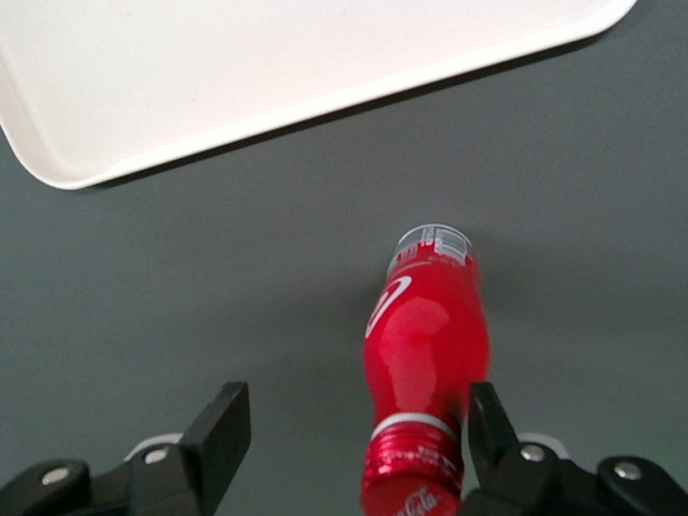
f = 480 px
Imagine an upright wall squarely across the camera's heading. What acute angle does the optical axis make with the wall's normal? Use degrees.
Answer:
67
